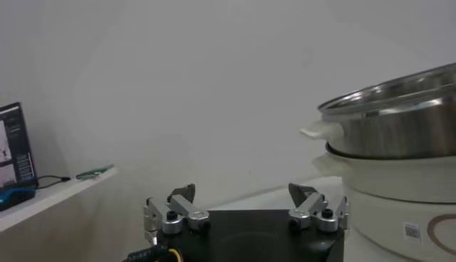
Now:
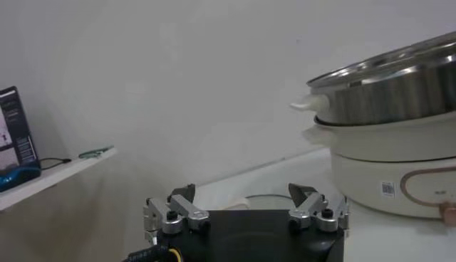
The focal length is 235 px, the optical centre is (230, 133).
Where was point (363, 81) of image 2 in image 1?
[381, 111]
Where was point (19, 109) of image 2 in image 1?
[21, 125]
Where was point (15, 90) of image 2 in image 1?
[18, 106]
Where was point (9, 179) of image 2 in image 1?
[1, 201]
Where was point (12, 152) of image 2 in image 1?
[11, 169]
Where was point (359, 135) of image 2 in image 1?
[377, 170]
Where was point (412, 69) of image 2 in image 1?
[437, 101]
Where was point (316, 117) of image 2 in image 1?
[328, 144]
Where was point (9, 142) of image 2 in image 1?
[9, 158]
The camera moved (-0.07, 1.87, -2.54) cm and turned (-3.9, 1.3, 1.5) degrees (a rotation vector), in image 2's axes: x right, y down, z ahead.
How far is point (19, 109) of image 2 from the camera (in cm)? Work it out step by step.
In image 1: (21, 125)
Lens distortion: small
With the camera's turn undone = (21, 125) rotated by (3.9, -1.3, -1.5) degrees = (10, 114)
Parallax in x = 10 − 19 = -9 px, too small to triangulate
Depth ≈ 67.2 cm
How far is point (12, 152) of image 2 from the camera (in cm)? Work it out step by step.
In image 1: (11, 169)
Lens distortion: small
With the camera's turn undone = (11, 169) rotated by (3.9, -1.3, -1.5) degrees = (4, 159)
Parallax in x = 4 − 12 = -8 px, too small to triangulate
Depth ≈ 67.3 cm
